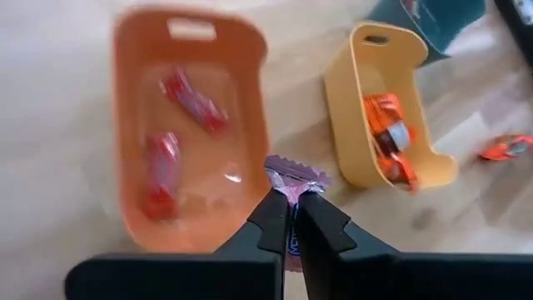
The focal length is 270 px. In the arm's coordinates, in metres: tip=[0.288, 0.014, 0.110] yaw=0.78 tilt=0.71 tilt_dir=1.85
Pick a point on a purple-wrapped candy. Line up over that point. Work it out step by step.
Purple-wrapped candy: at (293, 177)
Spot straight below the gripper: (223, 212)
Offset right in the picture ~ -0.002 m
Offset up in the picture ~ 0.008 m
Picture right, in the arm's axes = (cos(yaw), sin(yaw)) = (cos(0.78), sin(0.78)) = (0.711, 0.703)
Picture up, in the arm's axes = (-sin(yaw), cos(yaw)) = (-0.703, 0.711)
Move = offset right * picture right + offset up * picture up = -0.002 * (0.711, 0.703) + 0.008 * (-0.703, 0.711) = (-0.007, 0.004) m
New position = tip + move = (0.288, 0.014) + (-0.007, 0.004) = (0.281, 0.018) m
Distance to move = sqrt((-0.007)**2 + 0.004**2) = 0.008 m
Already lined up (within 0.02 m)? 0.008 < 0.02, so yes
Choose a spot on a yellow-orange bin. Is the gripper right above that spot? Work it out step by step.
Yellow-orange bin: at (385, 108)
Spot straight below the gripper: (223, 212)
Offset right in the picture ~ 0.151 m
Offset up in the picture ~ 0.101 m
Picture right, in the arm's axes = (cos(yaw), sin(yaw)) = (cos(0.78), sin(0.78)) = (0.711, 0.703)
Picture up, in the arm's axes = (-sin(yaw), cos(yaw)) = (-0.703, 0.711)
Move = offset right * picture right + offset up * picture up = 0.151 * (0.711, 0.703) + 0.101 * (-0.703, 0.711) = (0.036, 0.178) m
New position = tip + move = (0.288, 0.014) + (0.036, 0.178) = (0.324, 0.192) m
Distance to move = sqrt(0.036**2 + 0.178**2) = 0.182 m
Lined up (within 0.02 m)? 0.182 >= 0.02, so no
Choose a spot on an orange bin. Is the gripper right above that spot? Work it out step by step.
Orange bin: at (187, 125)
Spot straight below the gripper: (223, 212)
Offset right in the picture ~ -0.034 m
Offset up in the picture ~ 0.070 m
Picture right, in the arm's axes = (cos(yaw), sin(yaw)) = (cos(0.78), sin(0.78)) = (0.711, 0.703)
Picture up, in the arm's axes = (-sin(yaw), cos(yaw)) = (-0.703, 0.711)
Move = offset right * picture right + offset up * picture up = -0.034 * (0.711, 0.703) + 0.070 * (-0.703, 0.711) = (-0.073, 0.026) m
New position = tip + move = (0.288, 0.014) + (-0.073, 0.026) = (0.215, 0.040) m
Distance to move = sqrt((-0.073)**2 + 0.026**2) = 0.077 m
Lined up (within 0.02 m)? 0.077 >= 0.02, so no
